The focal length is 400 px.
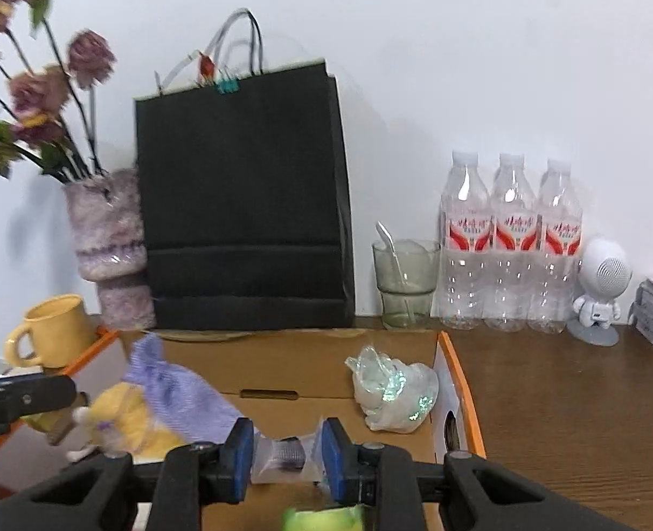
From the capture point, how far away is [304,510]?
24.0 cm

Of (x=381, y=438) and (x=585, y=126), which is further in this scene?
(x=585, y=126)

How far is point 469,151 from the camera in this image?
1.504 ft

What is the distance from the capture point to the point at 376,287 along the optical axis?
0.56 meters

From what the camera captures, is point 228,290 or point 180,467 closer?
point 180,467

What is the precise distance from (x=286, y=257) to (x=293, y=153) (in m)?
0.12

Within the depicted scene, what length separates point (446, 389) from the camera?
0.959 feet

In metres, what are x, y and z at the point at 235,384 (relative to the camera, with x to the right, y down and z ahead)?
(-0.091, 0.117, 0.380)

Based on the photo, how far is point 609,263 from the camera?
42.3 cm

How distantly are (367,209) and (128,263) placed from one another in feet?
1.10

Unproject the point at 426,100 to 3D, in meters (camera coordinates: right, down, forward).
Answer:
(0.132, -0.219, 0.485)

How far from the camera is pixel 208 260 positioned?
1.557ft

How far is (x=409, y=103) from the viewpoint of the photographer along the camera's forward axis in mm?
491

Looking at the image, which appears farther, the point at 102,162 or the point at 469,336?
the point at 102,162

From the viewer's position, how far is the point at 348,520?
0.674ft

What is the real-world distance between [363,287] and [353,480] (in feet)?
1.59

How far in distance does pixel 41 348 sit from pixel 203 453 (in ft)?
1.66

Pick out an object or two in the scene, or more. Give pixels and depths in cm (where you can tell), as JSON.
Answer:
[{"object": "box", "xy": [458, 376], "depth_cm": 26.9}, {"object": "purple striped cloth", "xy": [174, 397], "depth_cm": 24.5}, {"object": "small clear plastic packet", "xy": [284, 457]}, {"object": "crumpled clear plastic bag", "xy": [394, 389]}, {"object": "yellow plush toy", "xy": [128, 422], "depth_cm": 23.6}]
